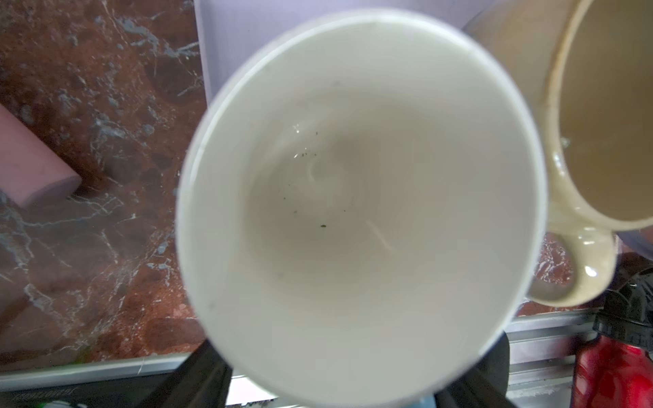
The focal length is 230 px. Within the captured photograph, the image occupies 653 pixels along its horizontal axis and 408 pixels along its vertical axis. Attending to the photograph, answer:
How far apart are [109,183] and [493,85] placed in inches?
7.31

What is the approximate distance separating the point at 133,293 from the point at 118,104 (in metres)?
0.11

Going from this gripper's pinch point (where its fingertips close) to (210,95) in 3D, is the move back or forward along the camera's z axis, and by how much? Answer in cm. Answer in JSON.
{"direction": "forward", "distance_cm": 3.1}

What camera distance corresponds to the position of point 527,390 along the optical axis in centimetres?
20.9

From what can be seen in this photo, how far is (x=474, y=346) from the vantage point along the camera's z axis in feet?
0.19

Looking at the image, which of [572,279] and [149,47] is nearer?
[572,279]

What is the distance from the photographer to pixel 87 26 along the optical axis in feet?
0.40

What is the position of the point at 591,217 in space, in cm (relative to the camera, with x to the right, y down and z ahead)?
(8.9, 0.4, 7.7)

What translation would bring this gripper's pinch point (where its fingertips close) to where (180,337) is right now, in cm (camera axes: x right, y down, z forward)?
(-9.8, 3.4, 6.2)

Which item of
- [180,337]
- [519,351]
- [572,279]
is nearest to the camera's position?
[572,279]

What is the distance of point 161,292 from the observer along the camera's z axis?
149 millimetres

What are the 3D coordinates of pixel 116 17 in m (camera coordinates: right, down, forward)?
(-0.113, -0.094, 0.124)

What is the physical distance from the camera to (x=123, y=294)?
0.479ft

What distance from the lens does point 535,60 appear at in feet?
0.23

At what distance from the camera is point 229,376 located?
8.6 cm

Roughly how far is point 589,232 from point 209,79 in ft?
0.60

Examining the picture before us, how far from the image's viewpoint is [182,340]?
0.16m

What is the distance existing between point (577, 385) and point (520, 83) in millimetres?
271

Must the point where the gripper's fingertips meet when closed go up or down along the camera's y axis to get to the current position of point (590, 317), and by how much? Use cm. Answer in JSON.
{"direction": "down", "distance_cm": 4.6}

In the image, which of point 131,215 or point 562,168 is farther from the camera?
point 131,215

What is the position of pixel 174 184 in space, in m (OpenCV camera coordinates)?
(-0.092, -0.011, 0.141)

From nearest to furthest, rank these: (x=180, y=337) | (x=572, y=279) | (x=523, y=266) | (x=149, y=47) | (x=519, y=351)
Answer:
1. (x=523, y=266)
2. (x=572, y=279)
3. (x=149, y=47)
4. (x=180, y=337)
5. (x=519, y=351)

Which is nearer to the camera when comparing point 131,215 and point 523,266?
point 523,266

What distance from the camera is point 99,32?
0.12m

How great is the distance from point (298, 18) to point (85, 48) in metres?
0.12

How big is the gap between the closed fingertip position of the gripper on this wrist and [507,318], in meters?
0.06

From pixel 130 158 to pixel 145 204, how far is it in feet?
0.09
